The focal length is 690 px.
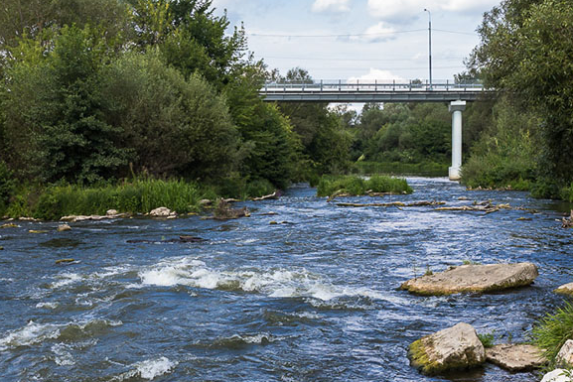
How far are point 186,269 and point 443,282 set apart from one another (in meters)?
6.04

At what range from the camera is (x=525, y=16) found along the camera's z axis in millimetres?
18438

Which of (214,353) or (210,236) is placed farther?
(210,236)

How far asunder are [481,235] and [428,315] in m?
11.9

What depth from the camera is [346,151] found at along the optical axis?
74.2 m

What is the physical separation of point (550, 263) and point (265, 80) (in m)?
56.8

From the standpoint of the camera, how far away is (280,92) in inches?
2770

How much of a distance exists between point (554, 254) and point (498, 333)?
8.41 metres

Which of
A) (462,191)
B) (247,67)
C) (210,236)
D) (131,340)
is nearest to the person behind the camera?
(131,340)

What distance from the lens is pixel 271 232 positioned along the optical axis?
24.9 metres

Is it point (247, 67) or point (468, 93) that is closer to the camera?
point (247, 67)

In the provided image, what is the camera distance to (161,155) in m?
38.5

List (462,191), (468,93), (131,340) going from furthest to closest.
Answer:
(468,93), (462,191), (131,340)

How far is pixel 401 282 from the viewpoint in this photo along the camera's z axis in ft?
50.6

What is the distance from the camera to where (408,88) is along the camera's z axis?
76.6 metres

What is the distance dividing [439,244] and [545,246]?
2.92 meters

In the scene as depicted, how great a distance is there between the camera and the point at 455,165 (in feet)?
243

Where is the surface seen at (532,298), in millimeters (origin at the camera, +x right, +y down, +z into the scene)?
(4637, 2054, 13632)

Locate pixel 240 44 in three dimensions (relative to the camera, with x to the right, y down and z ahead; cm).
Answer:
(-366, -1145, 5509)

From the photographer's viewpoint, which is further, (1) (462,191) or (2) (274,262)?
(1) (462,191)

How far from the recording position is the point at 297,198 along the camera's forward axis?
43223 mm

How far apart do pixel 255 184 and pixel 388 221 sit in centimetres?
1987

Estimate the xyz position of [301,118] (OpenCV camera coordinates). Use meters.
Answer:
(1.39, -7.26, 71.24)
